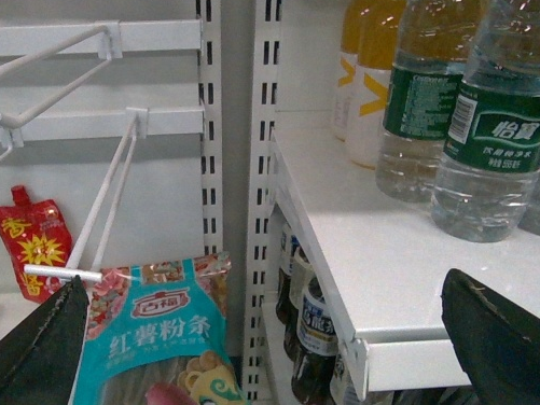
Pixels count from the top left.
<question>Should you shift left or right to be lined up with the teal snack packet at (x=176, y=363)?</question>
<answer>left</answer>
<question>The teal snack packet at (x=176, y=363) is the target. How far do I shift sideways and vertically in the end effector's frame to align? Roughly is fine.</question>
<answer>It's 2 in to the left and 13 in down.</answer>
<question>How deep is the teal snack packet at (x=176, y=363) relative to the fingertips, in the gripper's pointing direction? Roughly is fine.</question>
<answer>About 9 in along the axis.</answer>
